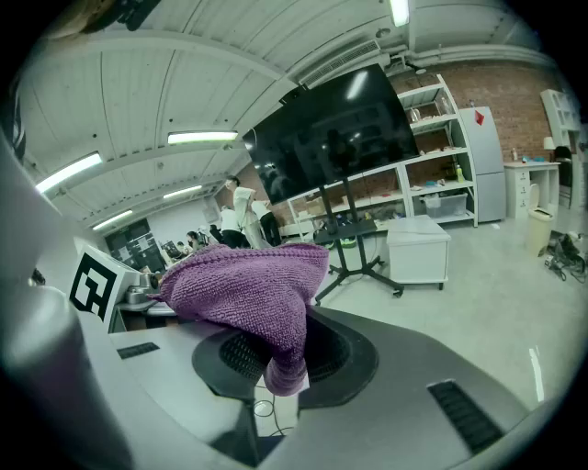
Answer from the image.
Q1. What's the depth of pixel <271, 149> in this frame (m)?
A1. 1.06 m.

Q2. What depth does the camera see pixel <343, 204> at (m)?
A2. 2.49 m.

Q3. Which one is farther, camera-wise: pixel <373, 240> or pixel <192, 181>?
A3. Pixel <192, 181>.

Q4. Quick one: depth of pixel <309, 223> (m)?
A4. 3.49 m.

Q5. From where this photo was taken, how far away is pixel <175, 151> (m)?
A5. 2.05 m.

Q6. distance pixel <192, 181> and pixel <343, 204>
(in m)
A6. 4.71 m.

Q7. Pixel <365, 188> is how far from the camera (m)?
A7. 2.40 m.

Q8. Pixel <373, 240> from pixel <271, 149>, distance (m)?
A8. 1.94 m.

